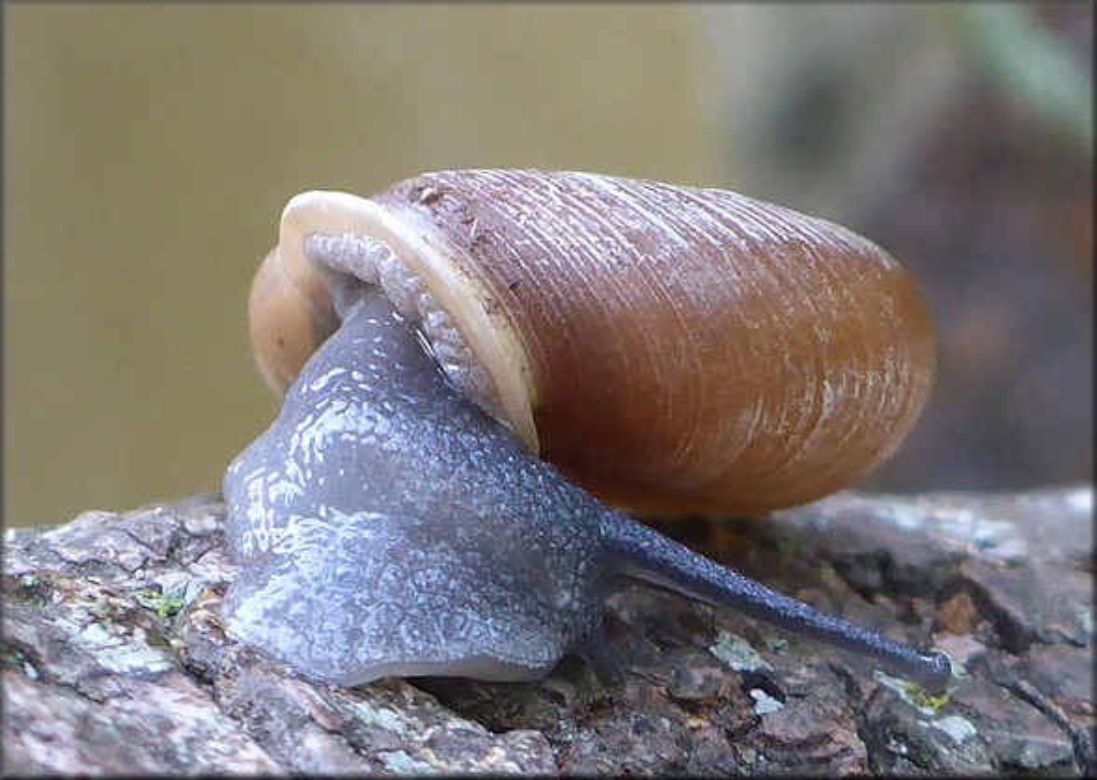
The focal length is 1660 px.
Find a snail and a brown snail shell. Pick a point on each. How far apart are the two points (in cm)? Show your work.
Snail: pixel (549, 417), depth ≈ 6.6 cm
Brown snail shell: pixel (631, 327), depth ≈ 6.5 cm
Difference in the image plane ≈ 0.5 cm
Depth difference = 6.6 - 6.5 = 0.1 cm
Distance = sqrt(difference in the image plane^2 + depth difference^2) = sqrt(0.5^2 + 0.1^2) = 0.5 cm
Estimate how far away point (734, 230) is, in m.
0.066
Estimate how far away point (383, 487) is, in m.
0.062
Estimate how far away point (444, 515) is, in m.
0.062
